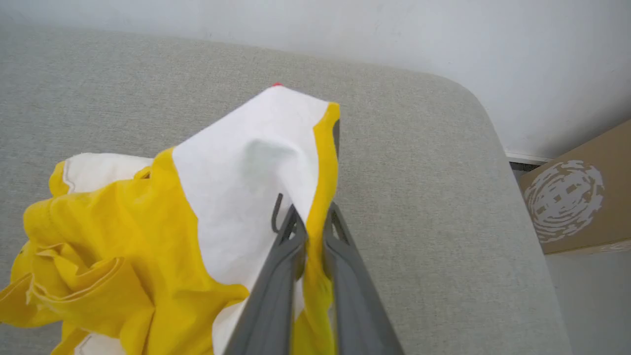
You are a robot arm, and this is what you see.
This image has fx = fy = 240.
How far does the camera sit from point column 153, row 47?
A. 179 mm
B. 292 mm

B.

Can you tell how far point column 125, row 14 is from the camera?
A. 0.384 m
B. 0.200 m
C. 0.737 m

A.

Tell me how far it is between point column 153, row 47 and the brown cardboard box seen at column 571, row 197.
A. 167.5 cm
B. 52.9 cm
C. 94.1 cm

C.

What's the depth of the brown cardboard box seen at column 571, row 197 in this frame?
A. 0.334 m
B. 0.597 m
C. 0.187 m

B.

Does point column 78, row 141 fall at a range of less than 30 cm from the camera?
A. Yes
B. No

A.

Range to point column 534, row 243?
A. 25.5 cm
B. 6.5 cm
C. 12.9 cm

A.

